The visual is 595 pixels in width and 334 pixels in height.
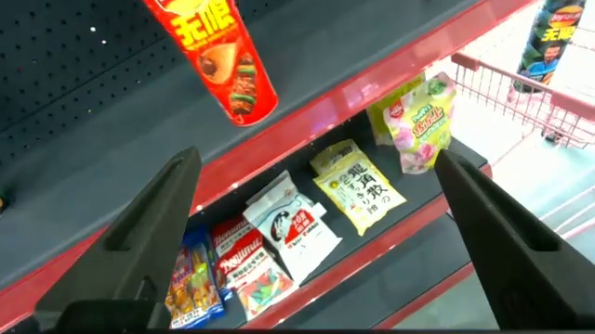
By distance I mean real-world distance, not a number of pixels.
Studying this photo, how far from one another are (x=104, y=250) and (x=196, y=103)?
391 millimetres

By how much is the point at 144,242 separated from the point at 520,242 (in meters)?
0.100

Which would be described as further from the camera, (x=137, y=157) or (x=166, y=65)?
(x=166, y=65)

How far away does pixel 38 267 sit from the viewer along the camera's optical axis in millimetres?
334

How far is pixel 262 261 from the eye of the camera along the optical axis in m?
0.667

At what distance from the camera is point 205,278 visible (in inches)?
27.32

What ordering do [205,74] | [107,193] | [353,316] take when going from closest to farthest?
[205,74] < [107,193] < [353,316]

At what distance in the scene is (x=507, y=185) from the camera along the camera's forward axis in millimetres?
1171

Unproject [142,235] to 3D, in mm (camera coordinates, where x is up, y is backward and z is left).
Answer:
(-17, -81, 41)

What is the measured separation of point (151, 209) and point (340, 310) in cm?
98.7

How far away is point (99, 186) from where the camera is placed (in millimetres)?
390

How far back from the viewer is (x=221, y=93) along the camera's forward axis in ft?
1.044

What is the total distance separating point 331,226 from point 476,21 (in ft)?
1.564

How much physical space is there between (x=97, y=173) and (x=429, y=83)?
62.3cm

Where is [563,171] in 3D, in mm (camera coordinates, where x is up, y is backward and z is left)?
(8, -1148, -1011)

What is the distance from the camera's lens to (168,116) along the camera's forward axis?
0.442m

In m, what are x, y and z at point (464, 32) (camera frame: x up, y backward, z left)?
(0.172, -0.371, -0.205)

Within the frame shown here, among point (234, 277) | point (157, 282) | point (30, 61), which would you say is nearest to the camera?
point (157, 282)

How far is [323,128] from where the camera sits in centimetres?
35.8

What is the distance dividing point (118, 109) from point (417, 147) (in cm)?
59.0

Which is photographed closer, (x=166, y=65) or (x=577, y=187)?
(x=166, y=65)

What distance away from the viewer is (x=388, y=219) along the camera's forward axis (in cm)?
67.4

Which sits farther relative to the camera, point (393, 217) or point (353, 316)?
point (353, 316)
